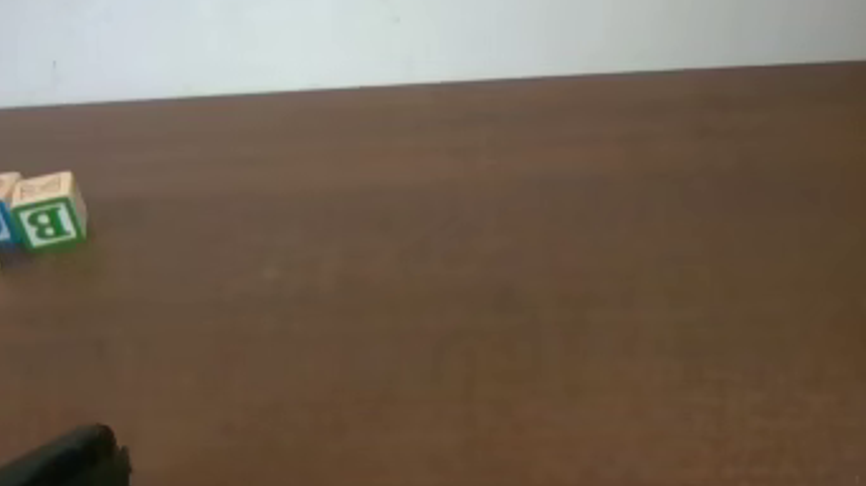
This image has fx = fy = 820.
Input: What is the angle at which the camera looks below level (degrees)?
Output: About 34 degrees
